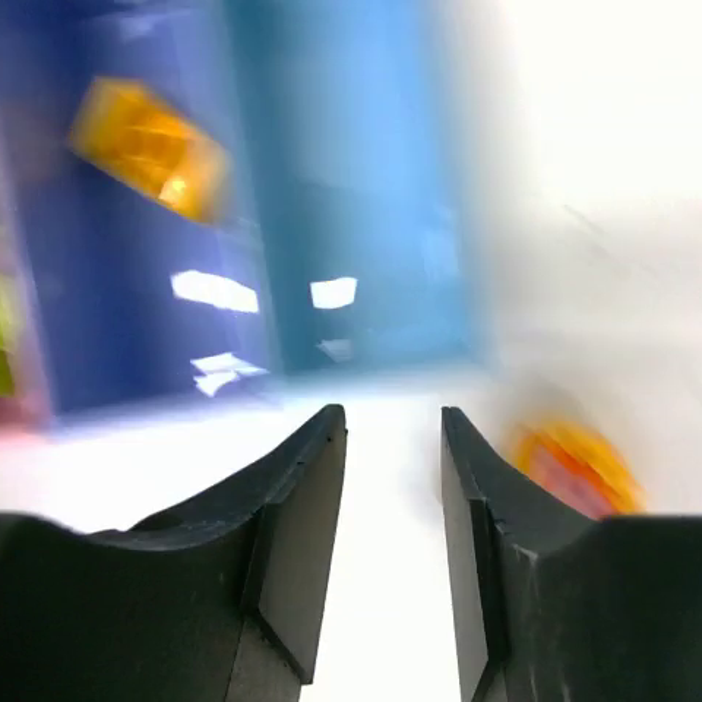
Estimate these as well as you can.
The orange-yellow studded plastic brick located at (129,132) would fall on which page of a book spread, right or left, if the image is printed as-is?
Left.

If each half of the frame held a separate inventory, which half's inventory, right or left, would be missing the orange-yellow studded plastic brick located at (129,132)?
Right.

